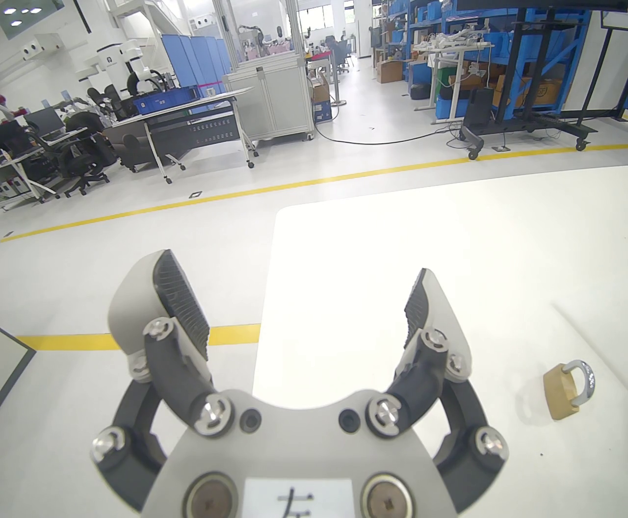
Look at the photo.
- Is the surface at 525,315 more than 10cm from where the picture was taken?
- yes
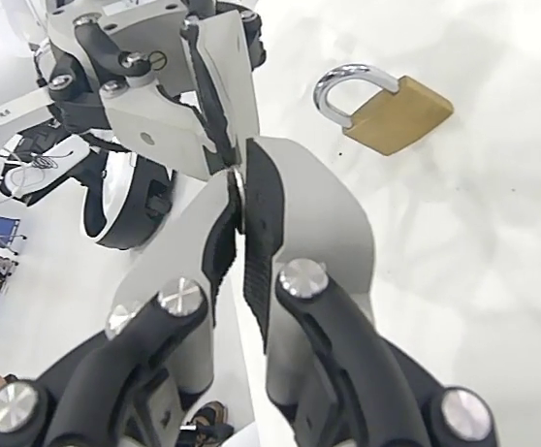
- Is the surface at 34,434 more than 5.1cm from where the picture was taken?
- yes
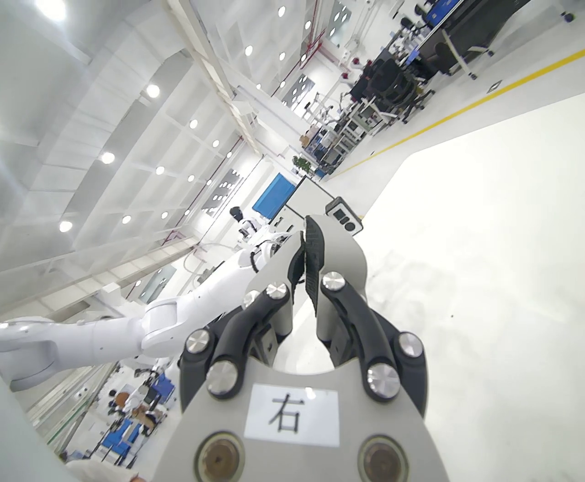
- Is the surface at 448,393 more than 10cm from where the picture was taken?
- yes
